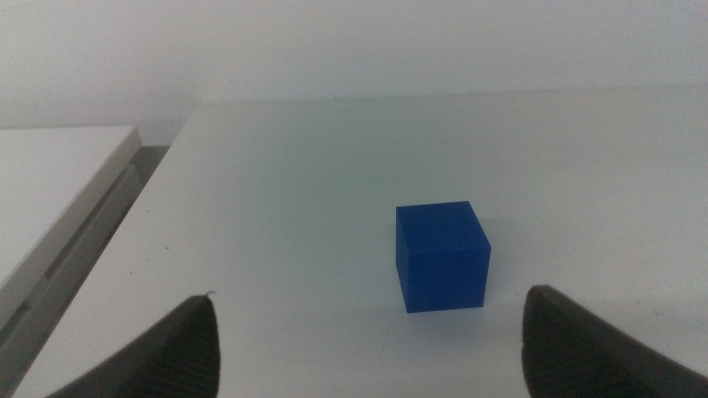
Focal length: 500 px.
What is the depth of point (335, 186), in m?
0.452
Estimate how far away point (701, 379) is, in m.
0.077
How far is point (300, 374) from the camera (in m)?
0.288
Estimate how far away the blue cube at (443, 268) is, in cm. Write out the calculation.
Real size ≈ 6.8 cm
Opposite edges: (439, 203), (447, 309)
Size in pixels = √((447 - 439)² + (309 - 203)²) = 106 px
Distance from the camera = focal length · real size / size in pixels = 500 · 6.8 / 106 = 32.1 cm
